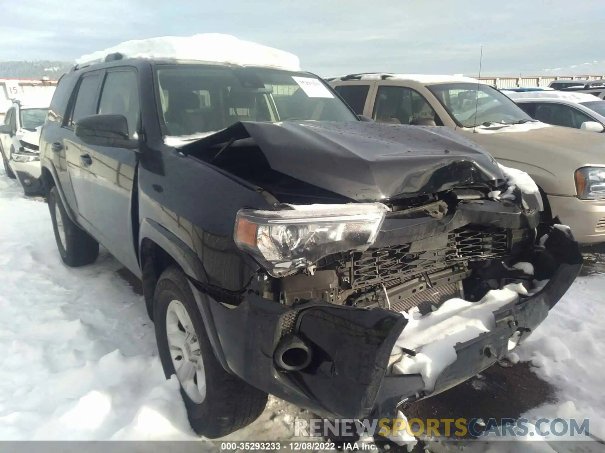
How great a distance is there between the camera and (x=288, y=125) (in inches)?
92.7

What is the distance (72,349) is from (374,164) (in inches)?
96.8

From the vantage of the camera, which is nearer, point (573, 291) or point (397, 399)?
point (397, 399)

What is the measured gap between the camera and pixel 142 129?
2719mm

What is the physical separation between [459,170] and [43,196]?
27.9ft

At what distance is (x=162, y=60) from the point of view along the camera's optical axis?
3.09 meters

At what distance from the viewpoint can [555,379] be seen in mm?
2760

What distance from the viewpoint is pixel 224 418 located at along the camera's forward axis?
2.10 metres

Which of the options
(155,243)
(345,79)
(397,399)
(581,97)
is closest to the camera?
(397,399)

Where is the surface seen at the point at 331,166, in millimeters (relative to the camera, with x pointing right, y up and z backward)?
(125, 265, -1948)

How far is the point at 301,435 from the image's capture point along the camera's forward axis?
2.37 meters

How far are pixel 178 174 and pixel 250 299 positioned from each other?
906 millimetres

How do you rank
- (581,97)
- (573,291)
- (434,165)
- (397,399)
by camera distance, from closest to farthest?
(397,399) → (434,165) → (573,291) → (581,97)

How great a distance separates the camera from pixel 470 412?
100 inches

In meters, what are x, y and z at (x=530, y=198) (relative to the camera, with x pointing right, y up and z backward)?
(1.25, 0.15, -2.43)

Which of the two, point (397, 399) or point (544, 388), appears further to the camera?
point (544, 388)

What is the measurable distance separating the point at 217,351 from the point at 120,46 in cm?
312

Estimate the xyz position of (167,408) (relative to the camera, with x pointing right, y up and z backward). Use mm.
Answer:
(-722, -977, -2377)

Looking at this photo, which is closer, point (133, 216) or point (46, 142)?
point (133, 216)

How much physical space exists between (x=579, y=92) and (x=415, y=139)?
9.99 meters

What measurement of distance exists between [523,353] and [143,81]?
315cm

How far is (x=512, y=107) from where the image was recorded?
5.84 meters

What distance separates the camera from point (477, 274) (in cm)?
262
